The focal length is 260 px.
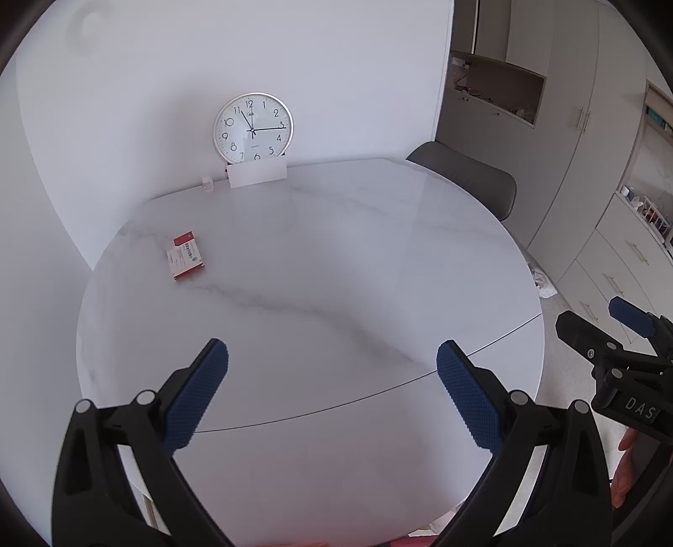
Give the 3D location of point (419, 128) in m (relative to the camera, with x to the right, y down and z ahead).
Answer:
(0.360, -0.603, 0.902)

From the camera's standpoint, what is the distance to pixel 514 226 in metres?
1.772

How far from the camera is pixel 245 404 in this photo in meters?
0.353

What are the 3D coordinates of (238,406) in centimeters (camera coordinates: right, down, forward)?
(-14.5, 20.5, 35.0)

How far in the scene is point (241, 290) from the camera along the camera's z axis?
1.645 feet

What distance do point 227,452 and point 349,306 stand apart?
0.337 meters

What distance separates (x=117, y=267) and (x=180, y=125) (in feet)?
1.532

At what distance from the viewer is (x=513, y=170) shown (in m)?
1.605

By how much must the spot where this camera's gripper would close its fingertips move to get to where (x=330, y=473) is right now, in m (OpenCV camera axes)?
(-0.001, 0.246, 0.160)

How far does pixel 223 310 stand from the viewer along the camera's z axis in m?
0.467

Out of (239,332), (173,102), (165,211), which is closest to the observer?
(239,332)

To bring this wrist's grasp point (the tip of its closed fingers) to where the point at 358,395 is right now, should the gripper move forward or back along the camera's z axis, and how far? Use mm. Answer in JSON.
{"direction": "forward", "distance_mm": 243}

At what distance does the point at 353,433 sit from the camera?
0.333 metres

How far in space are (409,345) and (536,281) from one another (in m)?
1.636

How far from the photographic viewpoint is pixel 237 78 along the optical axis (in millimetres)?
571

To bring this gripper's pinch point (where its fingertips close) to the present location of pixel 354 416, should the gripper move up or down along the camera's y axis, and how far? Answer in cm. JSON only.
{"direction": "down", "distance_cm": 17.9}

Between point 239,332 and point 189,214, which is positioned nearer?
point 239,332

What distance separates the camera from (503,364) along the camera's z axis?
397mm

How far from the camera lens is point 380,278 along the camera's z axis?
53.3 cm

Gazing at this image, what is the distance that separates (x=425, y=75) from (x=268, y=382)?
108.6 centimetres

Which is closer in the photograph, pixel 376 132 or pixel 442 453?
pixel 442 453

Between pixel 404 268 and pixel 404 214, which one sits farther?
pixel 404 214

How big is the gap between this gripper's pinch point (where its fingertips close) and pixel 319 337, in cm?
32.0

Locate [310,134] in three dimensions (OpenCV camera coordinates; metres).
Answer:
(-0.073, -0.482, 0.801)

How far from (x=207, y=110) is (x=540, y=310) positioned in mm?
1075

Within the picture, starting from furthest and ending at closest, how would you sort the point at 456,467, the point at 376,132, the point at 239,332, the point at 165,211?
the point at 376,132
the point at 165,211
the point at 239,332
the point at 456,467

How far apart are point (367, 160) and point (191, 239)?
696 millimetres
